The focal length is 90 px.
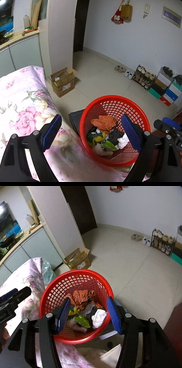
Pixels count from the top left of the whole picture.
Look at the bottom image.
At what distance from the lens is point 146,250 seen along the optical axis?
3.721 ft

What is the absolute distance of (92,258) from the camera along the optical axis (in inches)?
51.41

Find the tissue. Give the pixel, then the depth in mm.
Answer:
(98,317), 238 mm

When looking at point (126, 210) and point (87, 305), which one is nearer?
point (87, 305)

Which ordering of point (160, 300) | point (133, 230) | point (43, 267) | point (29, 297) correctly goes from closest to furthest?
point (29, 297) < point (160, 300) < point (43, 267) < point (133, 230)

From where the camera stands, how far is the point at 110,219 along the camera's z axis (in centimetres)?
166.3

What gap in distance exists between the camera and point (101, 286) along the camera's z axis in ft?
0.76

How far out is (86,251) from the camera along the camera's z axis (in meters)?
1.09

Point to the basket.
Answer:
(76, 273)

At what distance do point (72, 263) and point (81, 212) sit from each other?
1506 millimetres

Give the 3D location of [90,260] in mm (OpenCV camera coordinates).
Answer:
(-3, -240, 1278)

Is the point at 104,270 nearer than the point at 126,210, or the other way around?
the point at 104,270

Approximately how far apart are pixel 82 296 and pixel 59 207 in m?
0.94

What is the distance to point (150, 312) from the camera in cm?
64.4

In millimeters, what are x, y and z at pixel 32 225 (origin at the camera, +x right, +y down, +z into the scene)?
(-998, -893, 1039)

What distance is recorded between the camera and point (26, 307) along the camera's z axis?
196 mm

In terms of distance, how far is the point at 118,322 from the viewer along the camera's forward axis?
0.07 m

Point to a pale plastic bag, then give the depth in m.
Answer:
(47, 271), 0.999 m

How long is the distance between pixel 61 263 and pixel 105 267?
768 mm

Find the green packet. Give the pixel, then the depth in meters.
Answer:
[82, 321], 0.252 meters

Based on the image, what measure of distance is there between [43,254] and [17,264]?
42.6 centimetres
